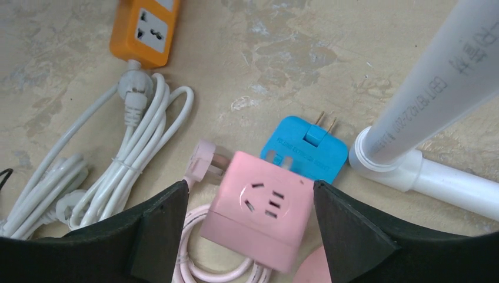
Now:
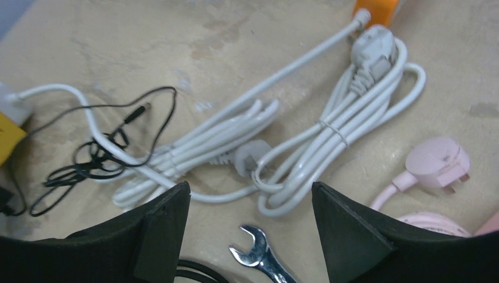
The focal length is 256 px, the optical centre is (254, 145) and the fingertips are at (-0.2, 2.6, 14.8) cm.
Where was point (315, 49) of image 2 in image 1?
[98, 100]
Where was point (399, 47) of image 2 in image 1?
[156, 80]
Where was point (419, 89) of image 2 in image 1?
[188, 105]
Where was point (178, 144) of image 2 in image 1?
[9, 217]
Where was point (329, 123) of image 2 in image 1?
[117, 158]
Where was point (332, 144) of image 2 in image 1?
[118, 176]
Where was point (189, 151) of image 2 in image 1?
[15, 221]
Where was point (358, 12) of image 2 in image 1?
[128, 63]
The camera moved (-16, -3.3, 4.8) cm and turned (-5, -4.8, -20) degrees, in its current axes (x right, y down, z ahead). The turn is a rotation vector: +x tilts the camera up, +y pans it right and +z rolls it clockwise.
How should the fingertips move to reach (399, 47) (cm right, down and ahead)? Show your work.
Match in image 1: (156, 80)
Lens distortion: small
Without the rotation = (156, 80) rotated by (5, 4.8, 20) degrees = (209, 31)
Parallax in x = 209 - 399 = -190 px
Pixels from centre = 209 - 254 = -45 px
Depth = (focal length * move right - pixels from centre * move ahead) / parallax = (256 * (-16) - (-45) * 4.8) / (-190) = (-4096 - (-216)) / (-190) = -3880 / (-190) = 20.4 cm
Right of the camera ≈ 11.7 cm
Down from the camera ≈ -7.9 cm
Offset = (right, down, depth) - fingertips = (11.7, -7.9, 20.4) - (-0.2, 2.6, 14.8) = (11.9, -10.5, 5.6) cm
Would closing now pinch that exact spot? no
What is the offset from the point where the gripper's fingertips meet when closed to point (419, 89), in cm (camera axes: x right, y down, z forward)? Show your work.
Match in image 1: (188, 105)
Lens distortion: small
Without the rotation = (188, 105) rotated by (5, 4.8, 20) degrees = (230, 66)
Parallax in x = 230 - 419 = -189 px
Pixels from centre = 230 - 254 = -24 px
Depth = (focal length * move right - pixels from centre * move ahead) / parallax = (256 * (-16) - (-24) * 4.8) / (-189) = (-4096 - (-115.2)) / (-189) = -3980.8 / (-189) = 21.1 cm
Right of the camera ≈ 13.8 cm
Down from the camera ≈ -4.6 cm
Offset = (right, down, depth) - fingertips = (13.8, -4.6, 21.1) - (-0.2, 2.6, 14.8) = (14.0, -7.2, 6.3) cm
Would closing now pinch that exact spot? no
